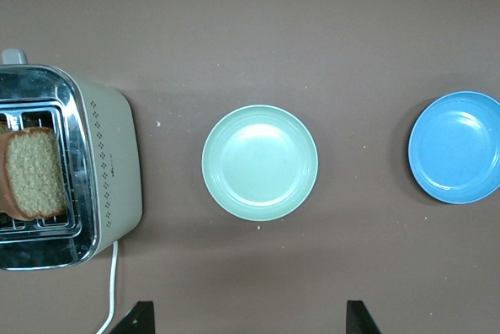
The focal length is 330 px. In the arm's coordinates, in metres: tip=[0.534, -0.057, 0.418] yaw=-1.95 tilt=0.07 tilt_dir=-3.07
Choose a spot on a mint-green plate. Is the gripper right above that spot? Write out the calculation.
Mint-green plate: pixel (258, 155)
Going straight down, the gripper lands at: (259, 184)
Gap right in the image ≈ -0.001 m
Gap up in the image ≈ 0.050 m
Image right, in the arm's axes = (cos(yaw), sin(yaw)) = (cos(-1.95), sin(-1.95)) = (-0.370, -0.929)
Image up, in the arm's axes = (-sin(yaw), cos(yaw)) = (0.929, -0.370)
Move = gap right × image right + gap up × image up = -0.001 × (-0.370, -0.929) + 0.050 × (0.929, -0.370) = (0.047, -0.018) m
Goal = tip + move = (0.534, -0.057) + (0.047, -0.018) = (0.581, -0.075) m
Distance to move = √(0.047² + (-0.018)²) = 0.050 m
Lined up (within 0.02 m)? 0.050 ≥ 0.02, so no
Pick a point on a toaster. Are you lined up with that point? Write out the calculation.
Toaster: pixel (88, 115)
Going straight down, the gripper lands at: (259, 184)
Gap right in the image ≈ -0.208 m
Gap up in the image ≈ 0.115 m
Image right, in the arm's axes = (cos(yaw), sin(yaw)) = (cos(-1.95), sin(-1.95)) = (-0.370, -0.929)
Image up, in the arm's axes = (-sin(yaw), cos(yaw)) = (0.929, -0.370)
Move = gap right × image right + gap up × image up = -0.208 × (-0.370, -0.929) + 0.115 × (0.929, -0.370) = (0.184, 0.151) m
Goal = tip + move = (0.534, -0.057) + (0.184, 0.151) = (0.718, 0.094) m
Distance to move = √(0.184² + 0.151²) = 0.238 m
Lined up (within 0.02 m)? 0.238 ≥ 0.02, so no
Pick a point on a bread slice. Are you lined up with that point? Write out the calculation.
Bread slice: pixel (32, 193)
Going straight down, the gripper lands at: (259, 184)
Gap right in the image ≈ -0.258 m
Gap up in the image ≈ 0.025 m, ignoring height (the point only appears below the landing spot because of the viewpoint)
Image right, in the arm's axes = (cos(yaw), sin(yaw)) = (cos(-1.95), sin(-1.95)) = (-0.370, -0.929)
Image up, in the arm's axes = (-sin(yaw), cos(yaw)) = (0.929, -0.370)
Move = gap right × image right + gap up × image up = -0.258 × (-0.370, -0.929) + 0.025 × (0.929, -0.370) = (0.119, 0.230) m
Goal = tip + move = (0.534, -0.057) + (0.119, 0.230) = (0.653, 0.173) m
Distance to move = √(0.119² + 0.230²) = 0.259 m
Lined up (within 0.02 m)? 0.259 ≥ 0.02, so no
